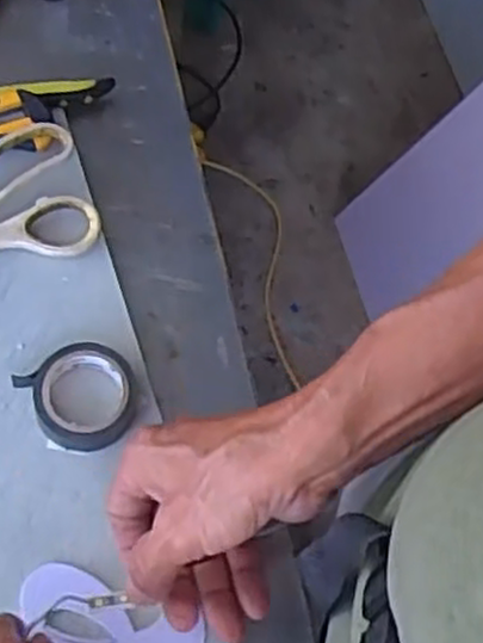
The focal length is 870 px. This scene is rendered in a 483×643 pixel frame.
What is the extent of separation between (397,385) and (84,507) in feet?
0.637

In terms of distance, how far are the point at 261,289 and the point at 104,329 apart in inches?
34.65

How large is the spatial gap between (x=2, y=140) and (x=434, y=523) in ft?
1.196

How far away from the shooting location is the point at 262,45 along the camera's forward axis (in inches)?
63.77

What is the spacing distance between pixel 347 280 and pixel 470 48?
633mm

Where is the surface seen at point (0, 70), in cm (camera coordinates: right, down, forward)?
(-17.2, -17.8, 59.3)

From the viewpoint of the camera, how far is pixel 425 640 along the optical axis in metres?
0.292

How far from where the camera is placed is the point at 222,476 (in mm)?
390

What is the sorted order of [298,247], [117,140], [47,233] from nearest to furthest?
[47,233]
[117,140]
[298,247]

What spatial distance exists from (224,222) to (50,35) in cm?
88.2

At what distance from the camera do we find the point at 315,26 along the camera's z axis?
1.667 metres

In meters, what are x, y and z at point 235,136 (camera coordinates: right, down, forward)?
(-0.010, -0.326, 1.501)

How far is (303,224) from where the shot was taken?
147.2cm

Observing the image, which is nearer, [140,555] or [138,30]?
[140,555]

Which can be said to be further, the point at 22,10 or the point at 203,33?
the point at 203,33

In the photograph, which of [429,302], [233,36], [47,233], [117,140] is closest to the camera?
[429,302]

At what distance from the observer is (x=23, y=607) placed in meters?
0.455

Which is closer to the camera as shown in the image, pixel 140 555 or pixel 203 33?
pixel 140 555

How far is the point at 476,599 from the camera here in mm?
284

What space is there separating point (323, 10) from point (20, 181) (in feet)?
4.243

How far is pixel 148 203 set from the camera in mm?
573

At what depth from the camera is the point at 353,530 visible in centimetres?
37.4

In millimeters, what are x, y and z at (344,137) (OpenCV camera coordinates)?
(186, -335, 1560)
